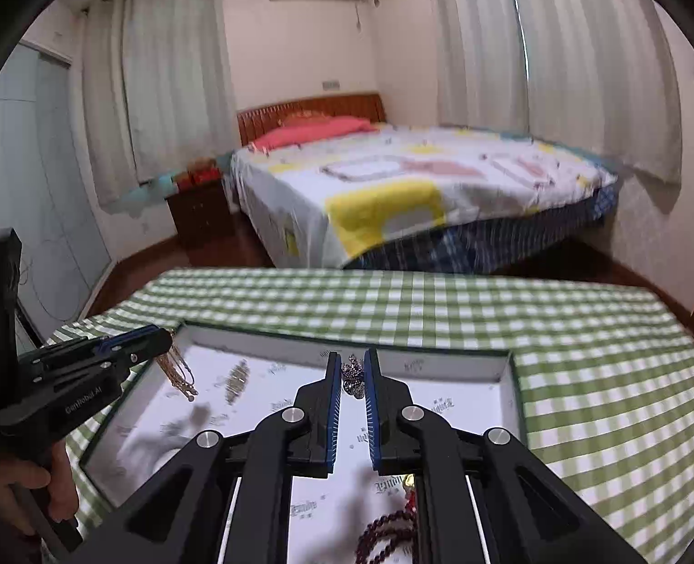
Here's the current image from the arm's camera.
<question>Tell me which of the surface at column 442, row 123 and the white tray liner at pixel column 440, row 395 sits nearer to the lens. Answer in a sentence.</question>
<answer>Between the surface at column 442, row 123 and the white tray liner at pixel column 440, row 395, the lens is nearest to the white tray liner at pixel column 440, row 395.</answer>
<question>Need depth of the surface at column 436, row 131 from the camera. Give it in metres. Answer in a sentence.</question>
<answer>The estimated depth of the surface at column 436, row 131 from the camera is 1.558 metres.</answer>
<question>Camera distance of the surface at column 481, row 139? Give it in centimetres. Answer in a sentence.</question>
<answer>From the lens, the surface at column 481, row 139 is about 113.3 centimetres away.</answer>
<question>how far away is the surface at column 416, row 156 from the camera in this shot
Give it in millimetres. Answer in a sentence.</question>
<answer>The distance between the lens and the surface at column 416, row 156 is 716 millimetres.</answer>
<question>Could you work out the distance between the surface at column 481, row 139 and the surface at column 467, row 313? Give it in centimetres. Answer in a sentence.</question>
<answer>In the real scene, the surface at column 481, row 139 and the surface at column 467, row 313 are separated by 123.6 centimetres, point to point.</answer>
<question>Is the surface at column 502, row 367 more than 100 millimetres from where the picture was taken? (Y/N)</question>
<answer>Y</answer>
